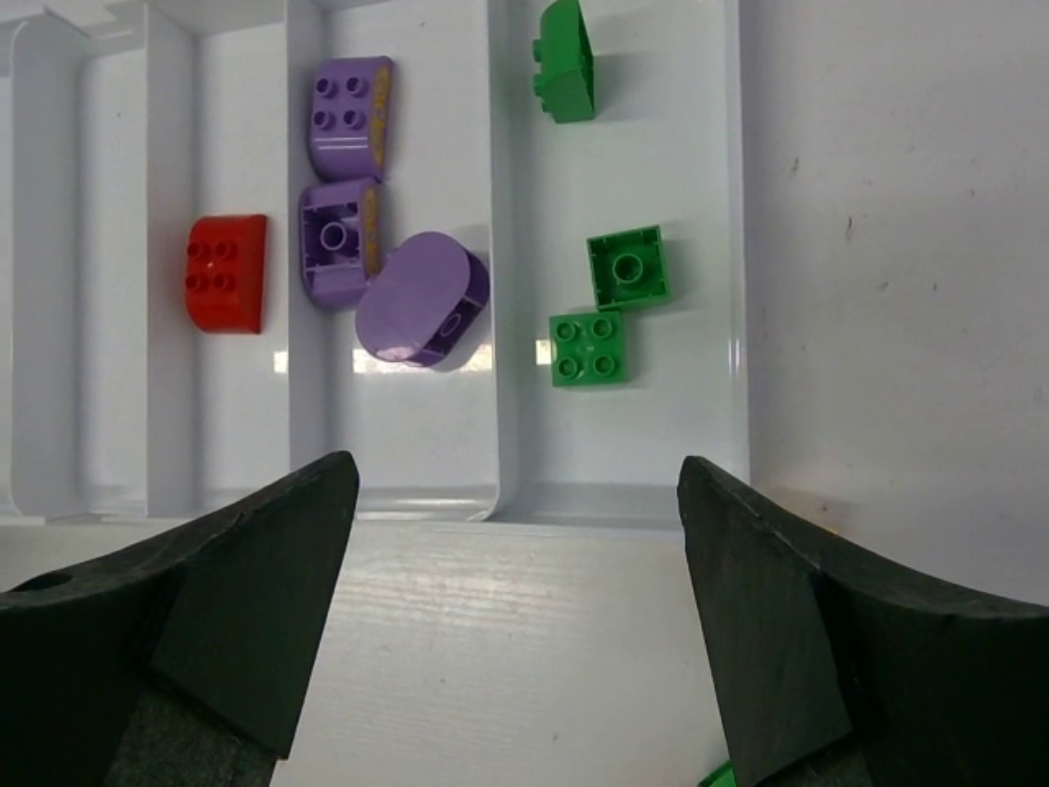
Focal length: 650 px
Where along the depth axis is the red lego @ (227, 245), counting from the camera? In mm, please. 318 mm
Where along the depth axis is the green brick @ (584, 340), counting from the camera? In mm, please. 283 mm
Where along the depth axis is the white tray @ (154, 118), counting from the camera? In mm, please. 330 mm
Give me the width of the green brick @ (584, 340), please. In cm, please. 3.1 cm
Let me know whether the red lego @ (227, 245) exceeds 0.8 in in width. yes
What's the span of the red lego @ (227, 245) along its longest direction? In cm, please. 6.0 cm
